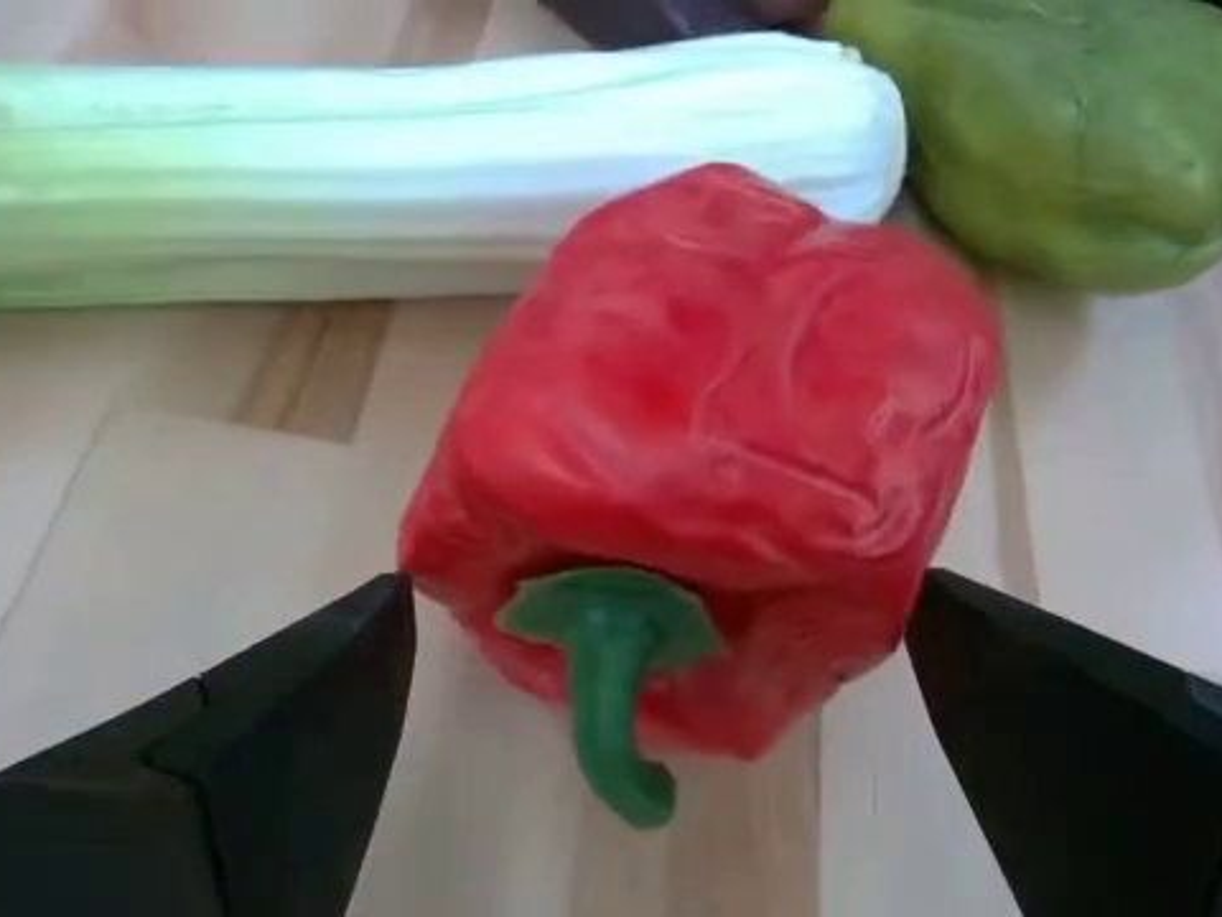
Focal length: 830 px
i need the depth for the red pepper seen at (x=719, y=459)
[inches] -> 3.3 inches
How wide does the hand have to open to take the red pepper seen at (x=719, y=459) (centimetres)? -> 5.4 centimetres
